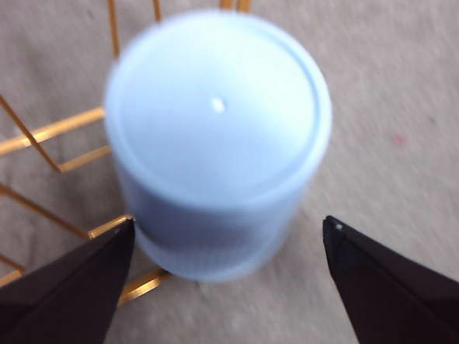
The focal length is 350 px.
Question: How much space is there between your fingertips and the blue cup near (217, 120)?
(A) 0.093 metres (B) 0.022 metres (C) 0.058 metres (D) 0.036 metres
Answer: (C) 0.058 metres

